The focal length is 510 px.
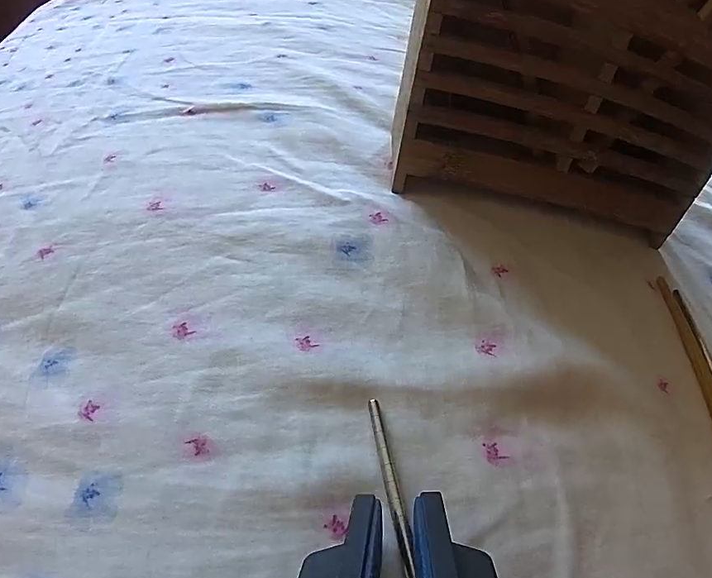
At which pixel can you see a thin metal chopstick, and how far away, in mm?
[387, 461], 132 mm

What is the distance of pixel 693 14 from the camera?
0.453 ft

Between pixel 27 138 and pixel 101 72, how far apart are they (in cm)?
7.7

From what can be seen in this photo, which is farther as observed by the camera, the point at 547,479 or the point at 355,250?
the point at 355,250

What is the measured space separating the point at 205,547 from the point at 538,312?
13.6 cm

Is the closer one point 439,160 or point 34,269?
point 34,269

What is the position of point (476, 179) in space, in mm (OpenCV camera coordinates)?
(50, -48, 210)

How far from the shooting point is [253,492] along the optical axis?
121 millimetres

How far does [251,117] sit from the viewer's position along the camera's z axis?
24.0 cm

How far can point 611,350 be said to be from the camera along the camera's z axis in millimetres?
172

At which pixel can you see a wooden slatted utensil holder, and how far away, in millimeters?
(569, 110), 179 millimeters

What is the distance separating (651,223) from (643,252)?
0.049ft

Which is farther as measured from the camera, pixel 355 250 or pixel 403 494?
pixel 355 250

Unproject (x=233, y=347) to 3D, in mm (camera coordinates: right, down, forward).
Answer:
(-37, 17, 150)

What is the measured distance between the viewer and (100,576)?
0.326 feet

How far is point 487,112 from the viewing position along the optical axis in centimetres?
18.7

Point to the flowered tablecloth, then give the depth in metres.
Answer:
(126, 267), 0.166 metres

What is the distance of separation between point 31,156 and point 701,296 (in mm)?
330

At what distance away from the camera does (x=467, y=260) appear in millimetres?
190

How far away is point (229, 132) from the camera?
22.9 cm
